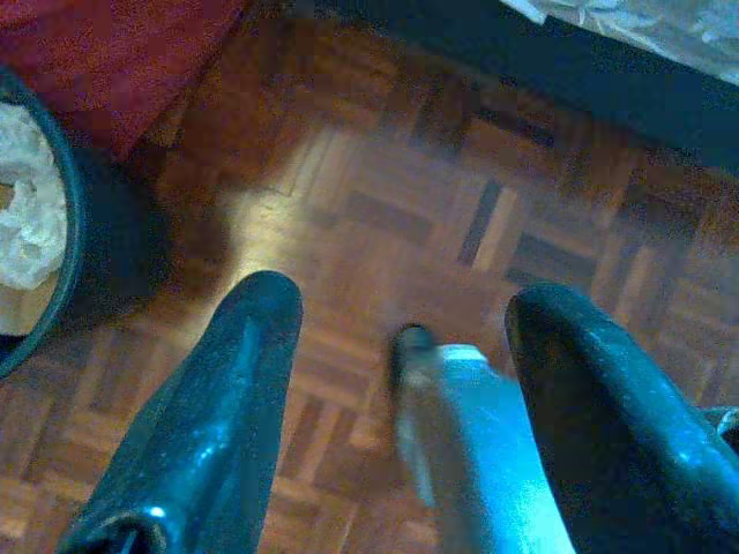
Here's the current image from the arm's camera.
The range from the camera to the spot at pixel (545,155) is 65.3 cm.
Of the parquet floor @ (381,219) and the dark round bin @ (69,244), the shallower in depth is the dark round bin.
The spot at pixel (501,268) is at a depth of 65.4 cm.
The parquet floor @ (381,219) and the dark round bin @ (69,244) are 37.8 cm apart.
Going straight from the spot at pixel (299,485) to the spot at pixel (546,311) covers 64.9 cm.
